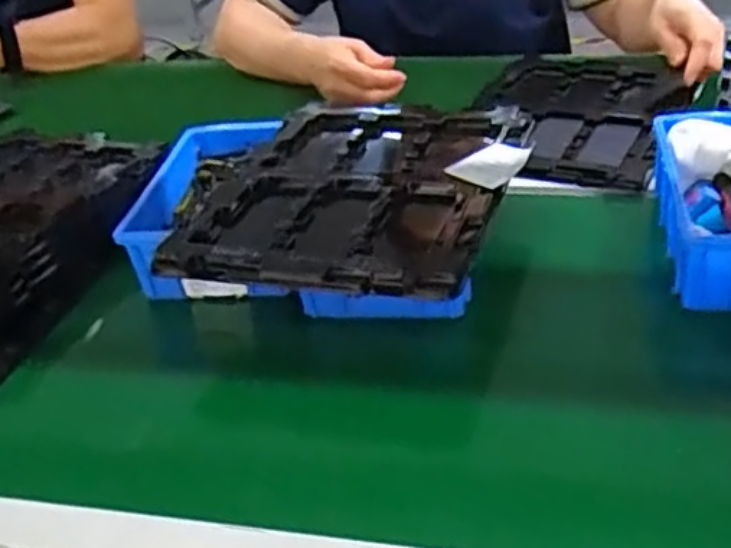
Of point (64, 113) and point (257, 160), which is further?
point (64, 113)

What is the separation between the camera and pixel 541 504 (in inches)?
24.18

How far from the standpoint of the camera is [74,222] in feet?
2.380

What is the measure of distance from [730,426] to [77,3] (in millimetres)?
1043

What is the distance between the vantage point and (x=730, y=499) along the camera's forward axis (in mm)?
579

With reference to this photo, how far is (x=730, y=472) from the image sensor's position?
1.907 ft

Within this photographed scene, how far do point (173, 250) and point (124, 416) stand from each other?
13.1 cm

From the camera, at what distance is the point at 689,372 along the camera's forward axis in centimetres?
59.2

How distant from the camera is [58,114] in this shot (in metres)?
1.084

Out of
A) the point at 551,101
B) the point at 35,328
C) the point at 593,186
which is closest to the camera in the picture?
the point at 35,328

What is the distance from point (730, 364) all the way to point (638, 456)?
9.6 cm

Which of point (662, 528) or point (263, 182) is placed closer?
point (662, 528)

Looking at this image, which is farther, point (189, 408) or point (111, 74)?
point (111, 74)

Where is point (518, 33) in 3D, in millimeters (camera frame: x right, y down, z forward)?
(206, -319, 1127)

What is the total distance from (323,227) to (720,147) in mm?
312

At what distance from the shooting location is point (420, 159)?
0.681 m

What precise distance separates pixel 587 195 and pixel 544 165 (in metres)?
0.055

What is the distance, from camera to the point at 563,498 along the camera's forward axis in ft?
2.013

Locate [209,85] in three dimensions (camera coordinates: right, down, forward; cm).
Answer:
(-19.9, -24.1, 110.9)

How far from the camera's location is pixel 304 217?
0.643 metres

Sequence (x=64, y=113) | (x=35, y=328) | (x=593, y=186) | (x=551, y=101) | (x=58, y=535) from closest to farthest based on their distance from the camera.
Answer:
(x=58, y=535) < (x=35, y=328) < (x=593, y=186) < (x=551, y=101) < (x=64, y=113)

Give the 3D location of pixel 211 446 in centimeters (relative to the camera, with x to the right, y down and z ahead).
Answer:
(-11.6, 13.1, 62.4)

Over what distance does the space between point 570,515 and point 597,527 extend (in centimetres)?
2.2
